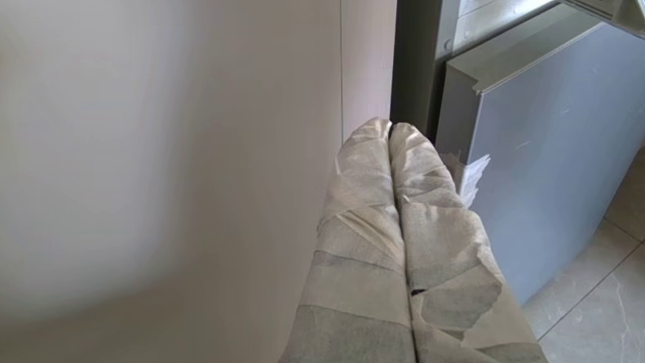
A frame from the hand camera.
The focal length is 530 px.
The spot at (625, 212) or the spot at (223, 28): which one is nearer the camera? -> the spot at (223, 28)
Next: depth of the spot at (601, 241) minus depth of the spot at (98, 171). -> 97.4 cm
What distance separates the spot at (200, 190) from the camera? -> 45.8 cm
From this vantage point, how far off is the spot at (258, 106)? -> 44.1 cm
How far is it from the spot at (601, 241) over to the spot at (223, 28)? -> 128.8 cm
In three-dimensional space, how far apart are the spot at (625, 212) and the spot at (258, 106)? -> 131.6 cm
depth from camera for the spot at (289, 92) -> 45.6 cm
